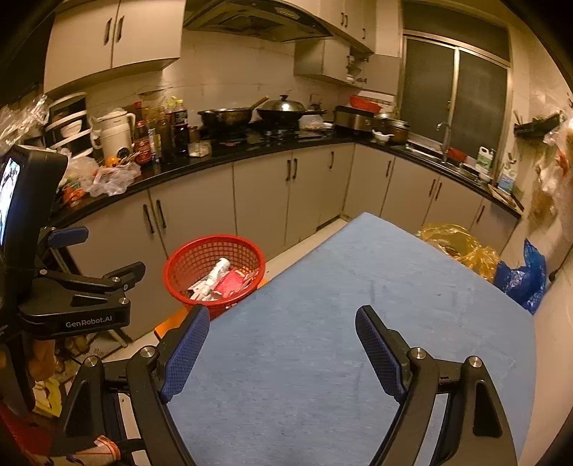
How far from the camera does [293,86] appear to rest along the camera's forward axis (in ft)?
4.800

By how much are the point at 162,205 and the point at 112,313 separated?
76.7 centimetres

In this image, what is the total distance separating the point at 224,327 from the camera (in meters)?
0.315

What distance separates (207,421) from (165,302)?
0.927 m

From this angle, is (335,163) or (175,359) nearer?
(175,359)

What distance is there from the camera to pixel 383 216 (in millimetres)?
1662

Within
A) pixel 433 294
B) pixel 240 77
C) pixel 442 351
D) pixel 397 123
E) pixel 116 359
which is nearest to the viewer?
pixel 442 351

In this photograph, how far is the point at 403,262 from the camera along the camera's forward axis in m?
0.463

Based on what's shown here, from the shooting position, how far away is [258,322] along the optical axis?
1.078ft

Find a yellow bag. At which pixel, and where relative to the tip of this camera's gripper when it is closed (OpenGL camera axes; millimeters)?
(455, 247), offset (849, 38, -702)

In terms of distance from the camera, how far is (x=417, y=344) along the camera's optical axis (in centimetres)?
29.8

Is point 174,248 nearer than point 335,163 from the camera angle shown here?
Yes

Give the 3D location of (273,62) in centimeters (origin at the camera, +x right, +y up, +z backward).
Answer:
(-5.8, 137.2, -121.2)

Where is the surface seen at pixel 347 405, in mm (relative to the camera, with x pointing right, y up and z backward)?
(88, -210, -228)

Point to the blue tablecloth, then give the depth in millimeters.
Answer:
(340, 322), 337 millimeters

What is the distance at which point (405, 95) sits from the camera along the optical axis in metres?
1.495

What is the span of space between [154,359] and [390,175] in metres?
1.747

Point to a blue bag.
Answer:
(526, 280)

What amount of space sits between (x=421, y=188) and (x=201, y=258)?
152.4 cm

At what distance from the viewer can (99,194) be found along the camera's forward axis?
0.540 meters
